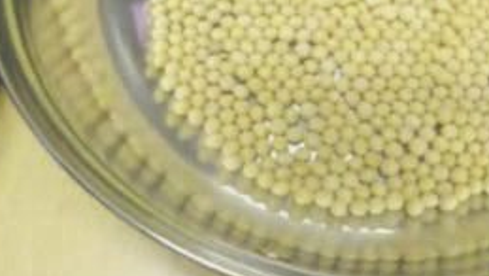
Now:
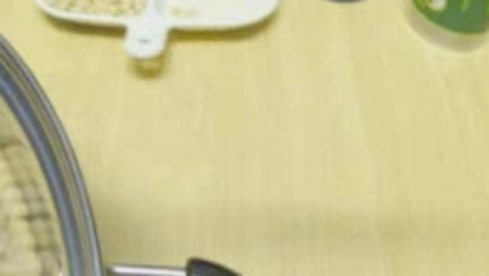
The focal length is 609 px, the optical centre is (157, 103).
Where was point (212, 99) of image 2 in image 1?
out of view
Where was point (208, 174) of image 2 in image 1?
out of view
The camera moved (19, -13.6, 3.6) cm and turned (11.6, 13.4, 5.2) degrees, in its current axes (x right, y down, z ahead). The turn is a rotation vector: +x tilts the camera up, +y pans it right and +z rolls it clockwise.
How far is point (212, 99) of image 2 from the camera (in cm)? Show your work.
In image 1: out of view, so can't triangulate
Depth ~ 34.3 cm
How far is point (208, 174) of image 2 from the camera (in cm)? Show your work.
In image 1: out of view, so can't triangulate
Depth ~ 31.1 cm
